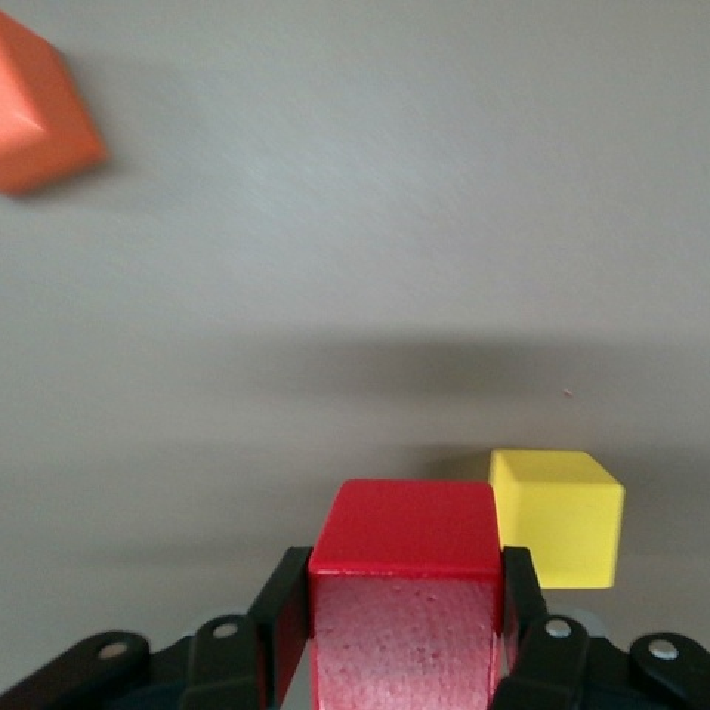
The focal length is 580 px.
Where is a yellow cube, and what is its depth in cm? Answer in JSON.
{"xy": [558, 499], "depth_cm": 24.8}
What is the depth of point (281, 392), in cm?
27.9
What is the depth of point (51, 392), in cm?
26.9
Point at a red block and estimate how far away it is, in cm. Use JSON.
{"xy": [406, 576], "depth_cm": 14.1}
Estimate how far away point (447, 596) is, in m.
0.142
